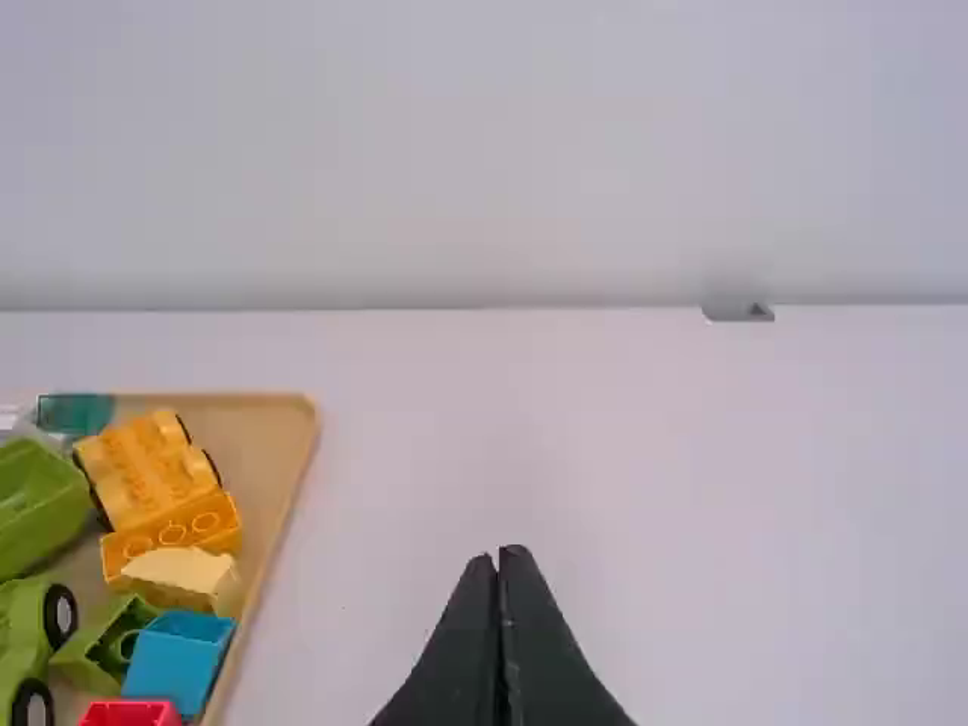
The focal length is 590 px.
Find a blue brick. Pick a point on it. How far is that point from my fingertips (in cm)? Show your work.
Where the fingertips would meet: pixel (500, 583), depth ≈ 9.5 cm
Blue brick: pixel (177, 664), depth ≈ 24.0 cm
Forward = object depth − fingertip depth = 24.0 − 9.5 = 14.5 cm
Right of the fingertips ≈ -13.2 cm
Down from the fingertips ≈ 8.7 cm
Distance = √(forward² + right² + down²) = √(14.5² + (-13.2)² + 8.7²) = 21.5 cm
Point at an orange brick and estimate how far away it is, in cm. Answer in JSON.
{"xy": [194, 522], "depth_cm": 31.0}
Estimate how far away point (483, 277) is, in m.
0.58
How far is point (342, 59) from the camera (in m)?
0.48
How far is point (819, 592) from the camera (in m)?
0.31
